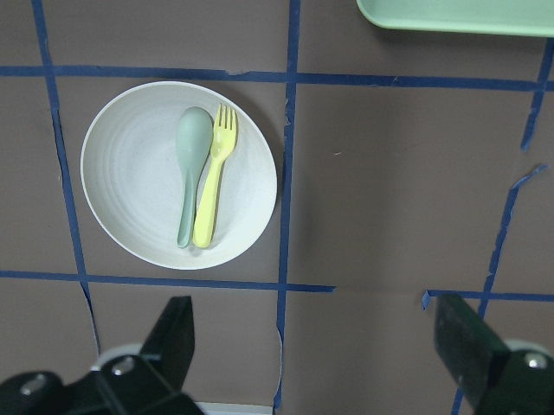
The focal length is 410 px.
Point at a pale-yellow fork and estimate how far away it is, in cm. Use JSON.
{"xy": [213, 186], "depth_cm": 42.0}
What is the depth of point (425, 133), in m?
0.405
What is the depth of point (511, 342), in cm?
49.5
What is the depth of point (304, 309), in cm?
48.6
